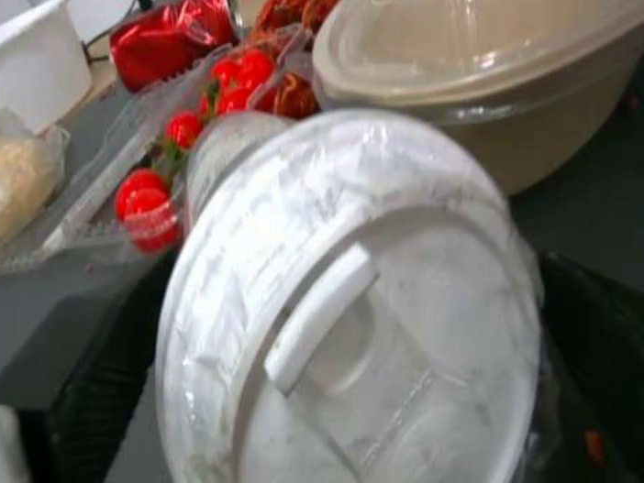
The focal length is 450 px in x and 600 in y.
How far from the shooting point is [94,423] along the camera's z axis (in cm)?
8.4

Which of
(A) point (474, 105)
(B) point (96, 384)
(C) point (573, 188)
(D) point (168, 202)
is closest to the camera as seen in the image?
(B) point (96, 384)

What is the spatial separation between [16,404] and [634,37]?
0.189 metres

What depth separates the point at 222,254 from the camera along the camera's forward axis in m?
0.091

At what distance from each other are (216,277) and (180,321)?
11 millimetres

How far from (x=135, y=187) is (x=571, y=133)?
0.233 m

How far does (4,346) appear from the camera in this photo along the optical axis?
262 mm

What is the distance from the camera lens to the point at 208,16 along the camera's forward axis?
0.491 metres

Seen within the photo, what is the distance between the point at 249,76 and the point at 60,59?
14.98 inches

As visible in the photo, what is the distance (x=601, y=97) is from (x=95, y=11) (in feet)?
3.959

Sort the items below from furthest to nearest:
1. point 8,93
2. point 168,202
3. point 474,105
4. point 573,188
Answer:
1. point 8,93
2. point 168,202
3. point 573,188
4. point 474,105

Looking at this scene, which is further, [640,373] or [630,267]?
[630,267]

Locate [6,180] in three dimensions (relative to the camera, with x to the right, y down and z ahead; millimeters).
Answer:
(-251, -37, 355)

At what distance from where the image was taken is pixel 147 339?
10.6 centimetres

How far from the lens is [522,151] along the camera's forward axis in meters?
0.180

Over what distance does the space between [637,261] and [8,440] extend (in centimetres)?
19.0

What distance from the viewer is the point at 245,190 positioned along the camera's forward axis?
0.311 ft

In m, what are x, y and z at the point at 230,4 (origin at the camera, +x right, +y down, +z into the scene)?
(-0.101, -0.200, 0.504)

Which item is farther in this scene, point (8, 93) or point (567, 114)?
point (8, 93)

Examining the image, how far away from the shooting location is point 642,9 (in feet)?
0.501

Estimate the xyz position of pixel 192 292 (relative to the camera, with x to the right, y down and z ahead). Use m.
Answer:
(-0.026, 0.008, 0.092)

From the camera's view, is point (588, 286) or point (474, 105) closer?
point (588, 286)

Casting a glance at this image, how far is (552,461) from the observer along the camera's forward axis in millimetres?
129
